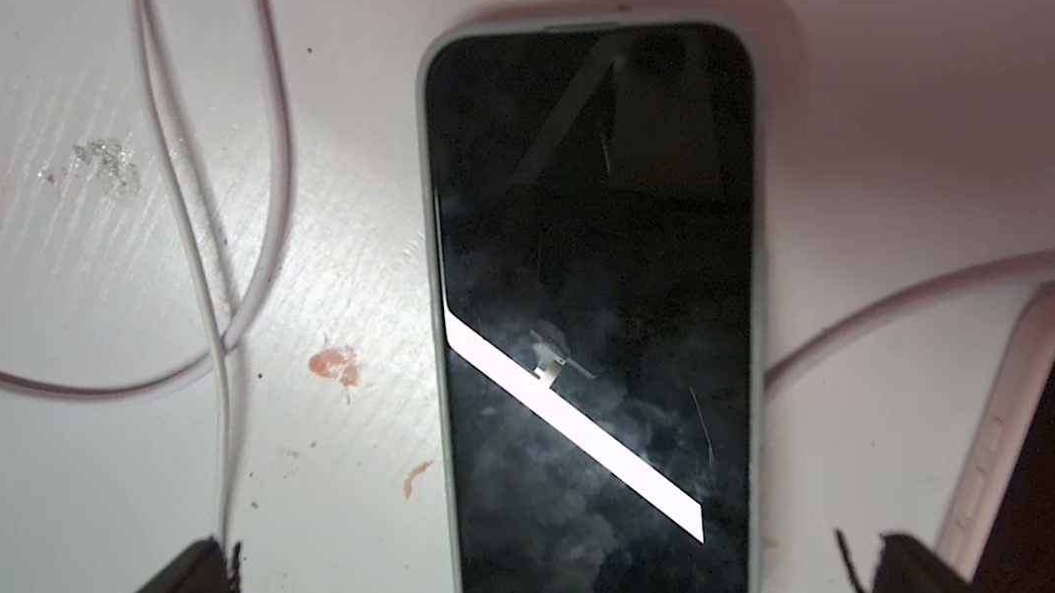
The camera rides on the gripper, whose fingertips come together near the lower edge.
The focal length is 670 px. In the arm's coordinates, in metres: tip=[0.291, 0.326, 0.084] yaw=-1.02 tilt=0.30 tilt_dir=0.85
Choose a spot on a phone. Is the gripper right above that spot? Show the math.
Phone: at (589, 129)
Where the gripper would land: (568, 387)
Error right in the image ≈ 0.004 m
Error up in the image ≈ 0.055 m
Image right, in the arm's axes = (cos(yaw), sin(yaw)) = (cos(-1.02), sin(-1.02)) = (0.523, -0.852)
Image up, in the arm's axes = (-sin(yaw), cos(yaw)) = (0.852, 0.523)
Move = error right × image right + error up × image up = 0.004 × (0.523, -0.852) + 0.055 × (0.852, 0.523) = (0.049, 0.025) m
Goal = tip + move = (0.291, 0.326) + (0.049, 0.025) = (0.340, 0.351) m
Length of the move = √(0.049² + 0.025²) = 0.055 m
Lined up (within 0.02 m)? 0.055 ≥ 0.02, so no
